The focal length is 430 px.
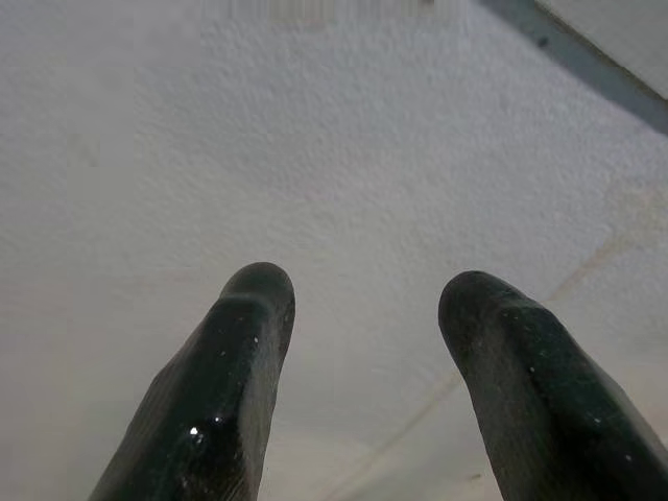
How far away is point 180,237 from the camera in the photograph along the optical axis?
0.752 ft

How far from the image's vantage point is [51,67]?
0.557ft

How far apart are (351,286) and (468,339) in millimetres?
173

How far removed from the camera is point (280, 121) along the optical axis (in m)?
0.191

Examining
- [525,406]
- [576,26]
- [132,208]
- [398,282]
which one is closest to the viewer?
[525,406]

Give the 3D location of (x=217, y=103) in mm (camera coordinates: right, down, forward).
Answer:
(-53, -66, 184)

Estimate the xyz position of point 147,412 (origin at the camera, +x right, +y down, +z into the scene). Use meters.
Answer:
(-0.027, 0.023, 0.059)

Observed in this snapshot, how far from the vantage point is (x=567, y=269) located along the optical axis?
26.6 centimetres

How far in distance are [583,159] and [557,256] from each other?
0.068 m

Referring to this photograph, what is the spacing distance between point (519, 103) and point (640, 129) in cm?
6.7

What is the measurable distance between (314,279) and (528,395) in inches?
7.72

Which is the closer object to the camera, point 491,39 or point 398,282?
point 491,39

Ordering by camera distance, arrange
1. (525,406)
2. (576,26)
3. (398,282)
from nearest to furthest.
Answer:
(525,406), (576,26), (398,282)

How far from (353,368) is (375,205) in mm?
148

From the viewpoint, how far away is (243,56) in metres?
0.172

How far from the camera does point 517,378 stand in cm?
6.7

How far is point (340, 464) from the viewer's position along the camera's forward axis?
42.9 cm

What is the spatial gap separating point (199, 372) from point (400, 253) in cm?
19.5

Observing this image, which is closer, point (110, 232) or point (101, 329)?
point (110, 232)

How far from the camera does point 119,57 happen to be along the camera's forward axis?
0.169m

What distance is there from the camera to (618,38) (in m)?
0.175

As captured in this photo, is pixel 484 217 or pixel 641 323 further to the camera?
pixel 641 323

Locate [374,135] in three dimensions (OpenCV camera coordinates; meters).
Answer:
(0.017, -0.055, 0.198)
